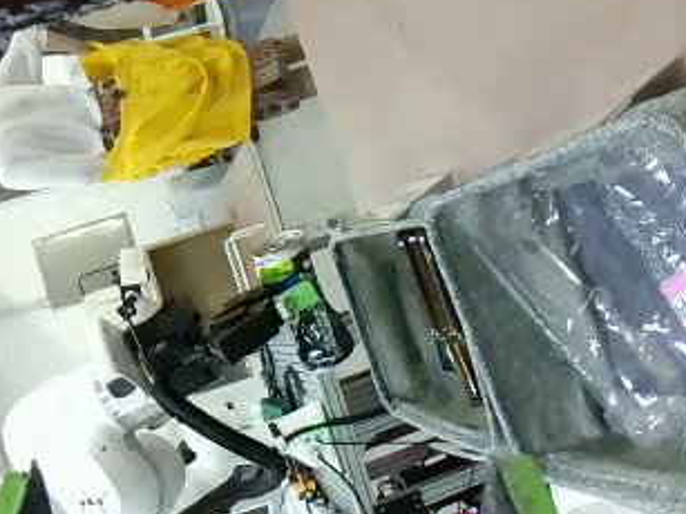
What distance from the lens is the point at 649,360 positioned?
0.534 metres

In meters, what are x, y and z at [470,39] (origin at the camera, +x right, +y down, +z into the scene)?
(0.109, -0.182, 0.656)

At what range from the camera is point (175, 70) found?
2311mm

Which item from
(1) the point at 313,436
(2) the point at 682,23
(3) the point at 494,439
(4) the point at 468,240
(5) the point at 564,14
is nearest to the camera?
(2) the point at 682,23

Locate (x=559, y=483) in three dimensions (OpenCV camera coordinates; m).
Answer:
(0.158, 0.160, 0.550)

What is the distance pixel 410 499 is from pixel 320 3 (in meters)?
1.924

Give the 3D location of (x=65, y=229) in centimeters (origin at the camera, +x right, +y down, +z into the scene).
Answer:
(-204.9, -21.4, 574.3)

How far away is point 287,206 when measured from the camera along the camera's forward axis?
2.390m

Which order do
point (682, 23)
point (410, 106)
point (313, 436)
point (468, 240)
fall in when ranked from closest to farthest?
point (682, 23)
point (468, 240)
point (410, 106)
point (313, 436)

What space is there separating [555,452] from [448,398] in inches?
11.29

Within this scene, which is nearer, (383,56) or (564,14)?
(564,14)

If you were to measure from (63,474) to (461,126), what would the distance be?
1.622ft

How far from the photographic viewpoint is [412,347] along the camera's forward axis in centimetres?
94.8

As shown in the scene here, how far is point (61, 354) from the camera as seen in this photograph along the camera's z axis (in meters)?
5.613

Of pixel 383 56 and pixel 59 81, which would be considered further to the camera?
pixel 59 81

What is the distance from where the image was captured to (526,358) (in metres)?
0.614

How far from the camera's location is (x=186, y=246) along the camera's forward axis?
8.583 ft

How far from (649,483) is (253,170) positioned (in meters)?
2.023

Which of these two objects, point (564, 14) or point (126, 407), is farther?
point (126, 407)

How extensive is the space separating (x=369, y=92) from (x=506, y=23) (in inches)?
12.75

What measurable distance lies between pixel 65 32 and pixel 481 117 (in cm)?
214.3

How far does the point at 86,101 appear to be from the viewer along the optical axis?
2.355m

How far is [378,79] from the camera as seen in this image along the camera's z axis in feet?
2.843
